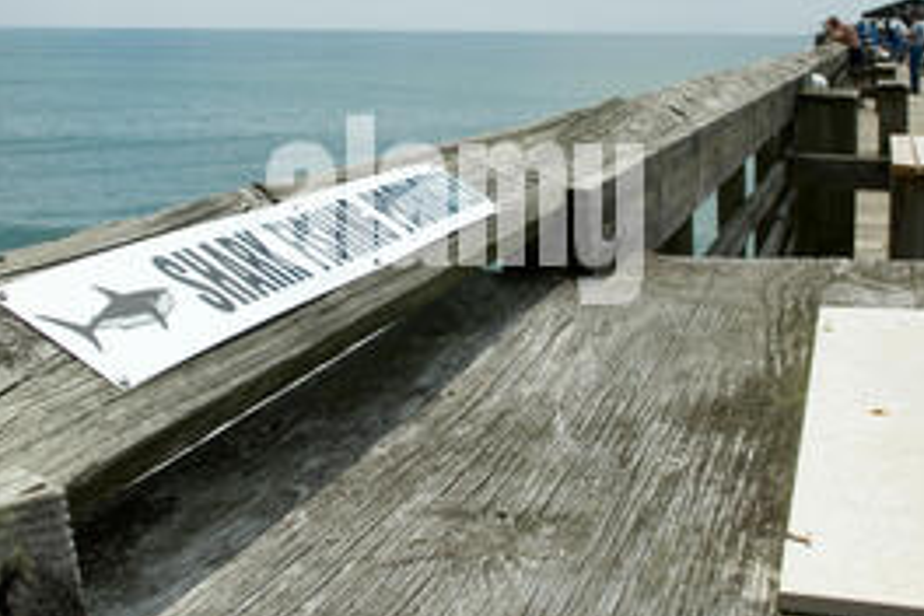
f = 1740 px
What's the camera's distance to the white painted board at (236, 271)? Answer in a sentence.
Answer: Along the camera's viewing axis, the white painted board at (236, 271) is 133.0 cm out.
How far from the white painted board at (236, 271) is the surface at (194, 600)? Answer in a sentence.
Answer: The distance separating the surface at (194, 600) and the white painted board at (236, 271) is roughly 28.4 cm.
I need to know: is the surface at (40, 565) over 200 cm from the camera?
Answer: no
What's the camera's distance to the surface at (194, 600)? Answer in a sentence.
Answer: The surface at (194, 600) appears at a camera distance of 114.3 cm.
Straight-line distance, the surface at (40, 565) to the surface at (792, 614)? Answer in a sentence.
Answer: A string stretched from the surface at (40, 565) to the surface at (792, 614) would measure 47.5 cm.
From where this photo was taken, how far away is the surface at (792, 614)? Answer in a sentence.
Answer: The estimated depth of the surface at (792, 614) from the camera is 112.2 cm.
